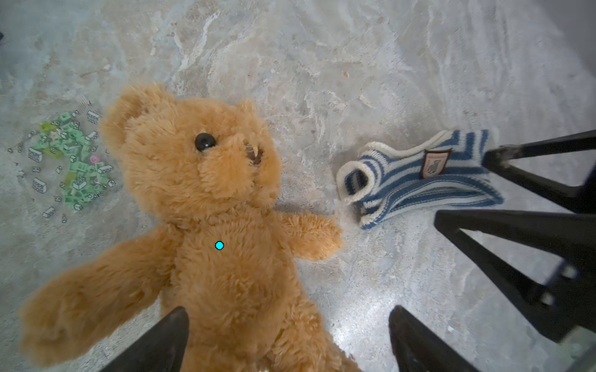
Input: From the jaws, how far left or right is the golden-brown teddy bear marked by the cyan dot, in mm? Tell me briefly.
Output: 45 millimetres to the left, more or less.
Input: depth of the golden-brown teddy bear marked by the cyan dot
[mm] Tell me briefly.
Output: It's 140 millimetres away.
